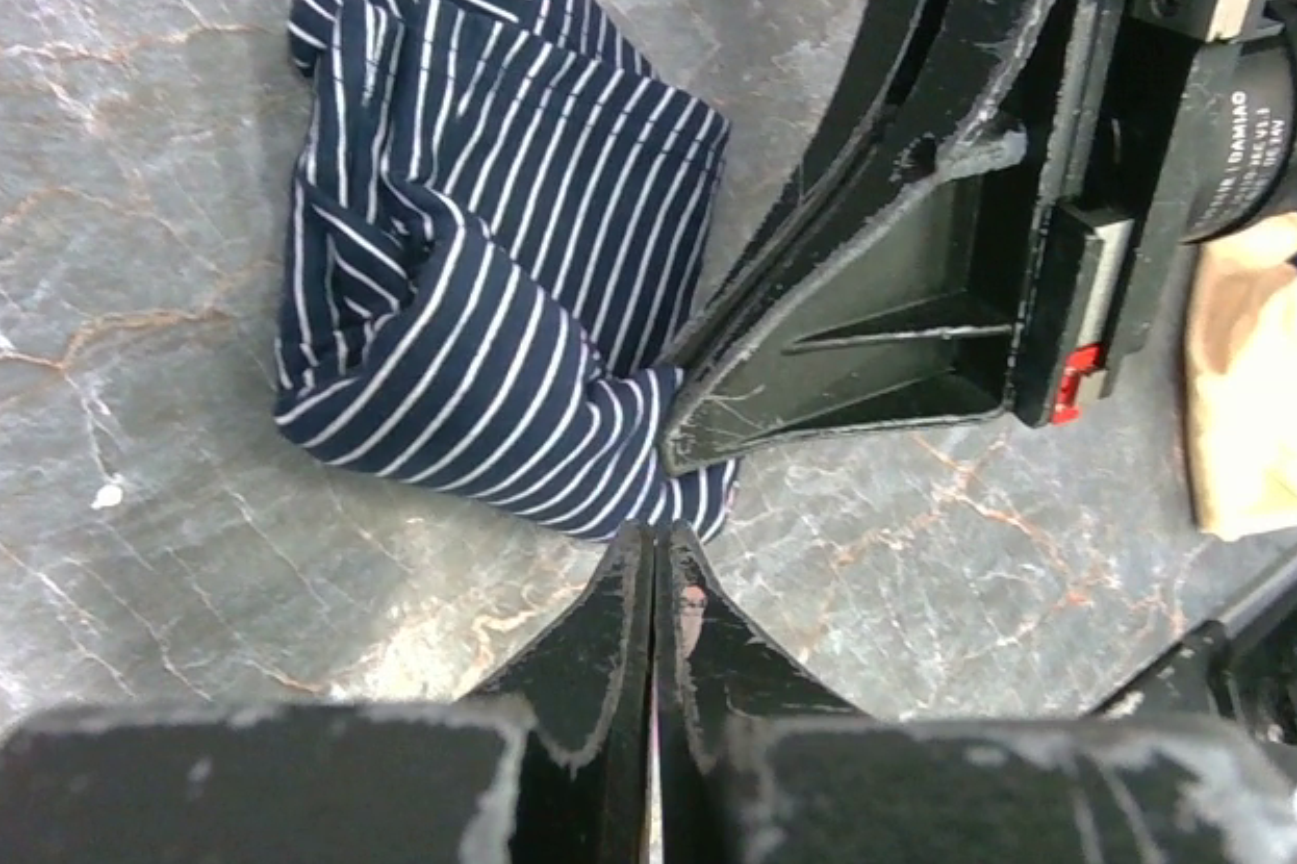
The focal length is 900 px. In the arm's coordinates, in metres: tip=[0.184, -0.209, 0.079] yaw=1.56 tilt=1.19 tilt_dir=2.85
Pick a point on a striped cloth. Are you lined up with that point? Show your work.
Striped cloth: pixel (509, 175)
Spot straight below the gripper: (485, 567)
Gap right in the image ≈ 0.000 m
Gap up in the image ≈ 0.095 m
Image right, in the arm's axes = (cos(yaw), sin(yaw)) = (cos(1.56), sin(1.56)) = (0.011, 1.000)
Image up, in the arm's axes = (-sin(yaw), cos(yaw)) = (-1.000, 0.011)
Move = gap right × image right + gap up × image up = 0.000 × (0.011, 1.000) + 0.095 × (-1.000, 0.011) = (-0.095, 0.001) m
Goal = tip + move = (0.184, -0.209) + (-0.095, 0.001) = (0.089, -0.208) m
Distance to move = √((-0.095)² + 0.001²) = 0.095 m
Lined up (within 0.02 m)? 0.095 ≥ 0.02, so no
